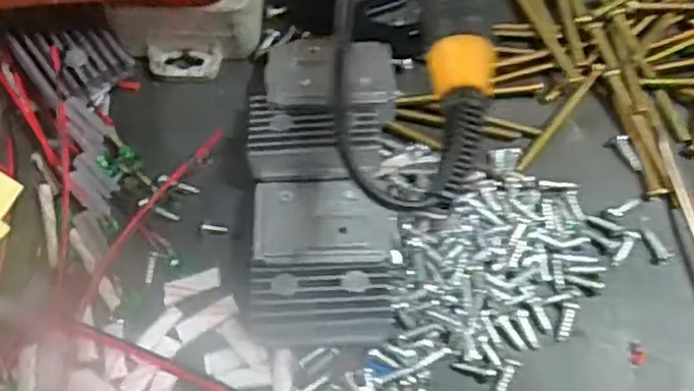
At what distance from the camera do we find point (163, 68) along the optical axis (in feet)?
0.919

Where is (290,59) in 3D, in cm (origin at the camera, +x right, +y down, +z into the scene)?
(-2.1, -5.0, 27.3)

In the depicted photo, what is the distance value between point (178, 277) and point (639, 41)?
0.194 meters

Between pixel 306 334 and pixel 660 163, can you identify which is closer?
pixel 306 334

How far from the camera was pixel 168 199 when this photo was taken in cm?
26.3

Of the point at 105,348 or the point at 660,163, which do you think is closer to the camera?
the point at 105,348

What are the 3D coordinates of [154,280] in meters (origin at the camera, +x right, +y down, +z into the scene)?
(-0.066, 0.029, 0.252)

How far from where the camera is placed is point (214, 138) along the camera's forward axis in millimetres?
274

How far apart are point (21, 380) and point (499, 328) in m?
0.156

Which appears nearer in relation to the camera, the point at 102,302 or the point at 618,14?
the point at 102,302

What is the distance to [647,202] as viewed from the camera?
267 mm

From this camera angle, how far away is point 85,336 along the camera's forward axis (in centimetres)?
24.2

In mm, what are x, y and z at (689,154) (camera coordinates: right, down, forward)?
(128, -15, 276)

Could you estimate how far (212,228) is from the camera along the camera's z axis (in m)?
0.259

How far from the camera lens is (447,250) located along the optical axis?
0.822ft

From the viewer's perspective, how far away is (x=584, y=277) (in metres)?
0.254

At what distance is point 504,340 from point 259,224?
90mm

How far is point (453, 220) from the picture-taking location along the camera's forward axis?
0.258 meters

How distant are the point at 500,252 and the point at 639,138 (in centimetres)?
7.2

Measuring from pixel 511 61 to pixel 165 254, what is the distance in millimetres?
148

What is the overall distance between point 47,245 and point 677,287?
219 millimetres
